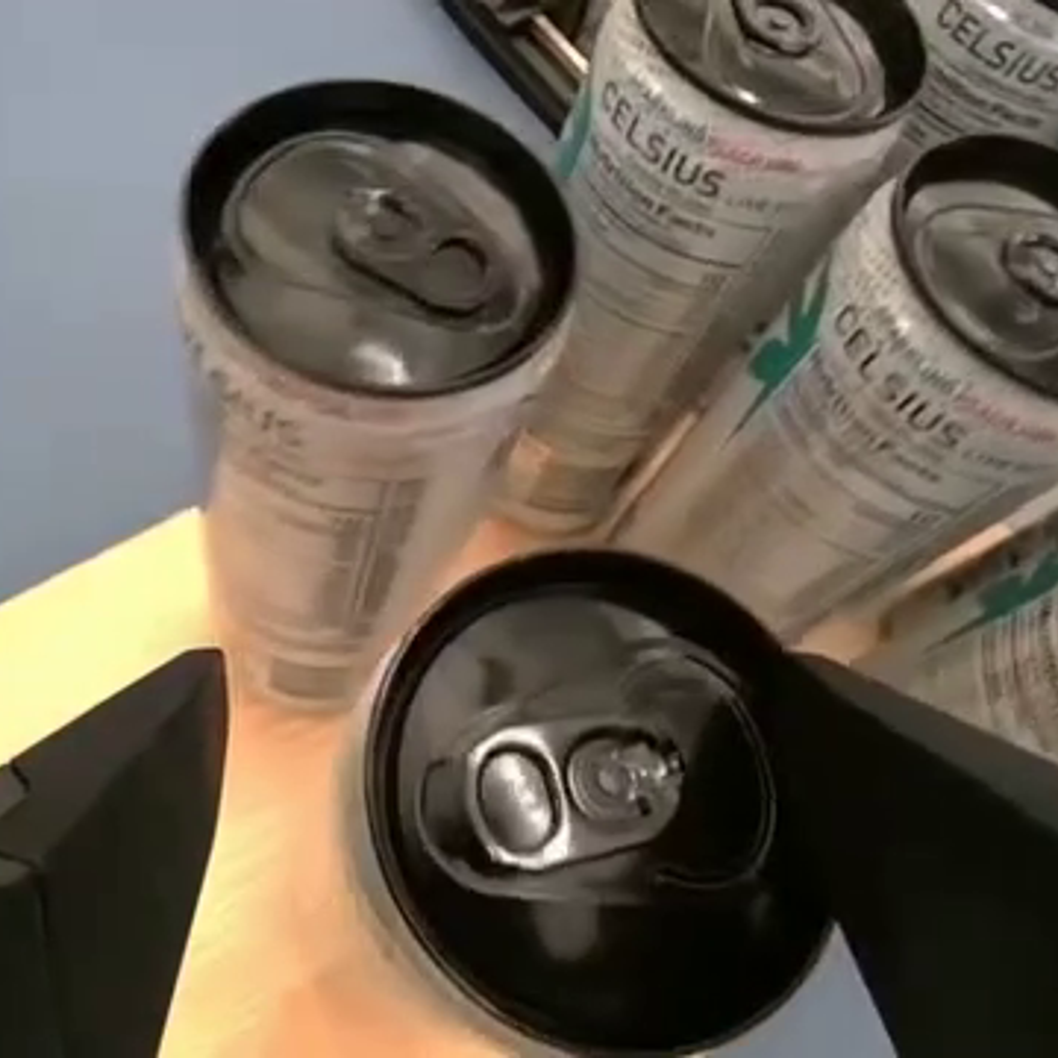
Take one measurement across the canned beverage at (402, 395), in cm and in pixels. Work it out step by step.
True size ~ 4.5 cm
Opposite edges: (201, 395), (527, 395)
Apparent size = 527 - 201 = 326 px
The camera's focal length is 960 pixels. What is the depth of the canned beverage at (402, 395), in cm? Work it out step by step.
Depth = focal length * true size / apparent size = 960 * 4.5 / 326 = 13.3 cm
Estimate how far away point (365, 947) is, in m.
0.234
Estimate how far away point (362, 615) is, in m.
0.184
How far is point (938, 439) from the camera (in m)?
0.151
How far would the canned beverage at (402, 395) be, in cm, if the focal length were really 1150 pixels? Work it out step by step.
Depth = focal length * true size / apparent size = 1150 * 4.5 / 326 = 15.9 cm
